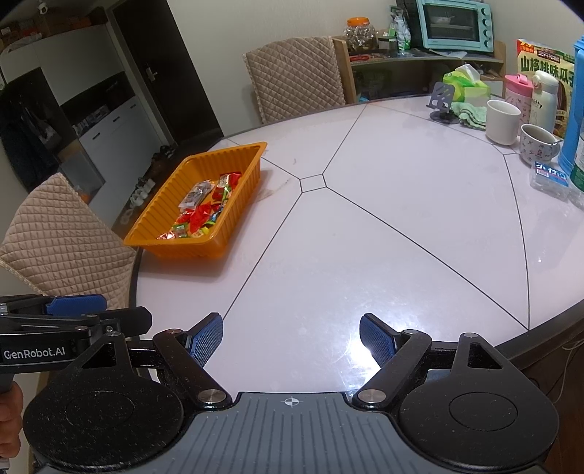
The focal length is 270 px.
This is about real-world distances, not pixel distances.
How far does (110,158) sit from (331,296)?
8.537ft

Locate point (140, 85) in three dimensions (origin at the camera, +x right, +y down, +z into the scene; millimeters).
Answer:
(-1785, -1963, 2397)

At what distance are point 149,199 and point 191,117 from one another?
1.25 meters

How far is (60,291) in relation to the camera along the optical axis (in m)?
0.69

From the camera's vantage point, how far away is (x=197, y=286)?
406 mm

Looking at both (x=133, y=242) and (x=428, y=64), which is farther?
(x=428, y=64)

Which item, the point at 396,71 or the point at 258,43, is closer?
the point at 258,43

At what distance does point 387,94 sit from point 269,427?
5.543 ft

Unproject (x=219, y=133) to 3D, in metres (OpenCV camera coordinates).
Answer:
(-0.835, -1.357, 2.828)

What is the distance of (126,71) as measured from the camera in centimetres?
219.0

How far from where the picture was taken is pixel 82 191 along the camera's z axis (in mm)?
1807

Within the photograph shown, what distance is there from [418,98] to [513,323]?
0.72 metres

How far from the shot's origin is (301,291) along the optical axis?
0.35 meters

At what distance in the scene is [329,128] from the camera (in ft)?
2.11

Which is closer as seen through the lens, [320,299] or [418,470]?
[418,470]

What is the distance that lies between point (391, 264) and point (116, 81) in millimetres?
3307

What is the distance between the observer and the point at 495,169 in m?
0.40

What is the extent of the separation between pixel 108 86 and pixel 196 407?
3.28 meters

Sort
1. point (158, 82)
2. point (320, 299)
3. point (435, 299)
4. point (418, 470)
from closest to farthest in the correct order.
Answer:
point (418, 470) → point (435, 299) → point (320, 299) → point (158, 82)

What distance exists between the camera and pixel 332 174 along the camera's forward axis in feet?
1.64

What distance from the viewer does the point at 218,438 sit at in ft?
0.14

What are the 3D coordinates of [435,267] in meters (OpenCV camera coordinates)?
(0.185, 0.020, 0.319)

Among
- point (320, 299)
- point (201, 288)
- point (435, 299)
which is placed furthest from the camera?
point (201, 288)
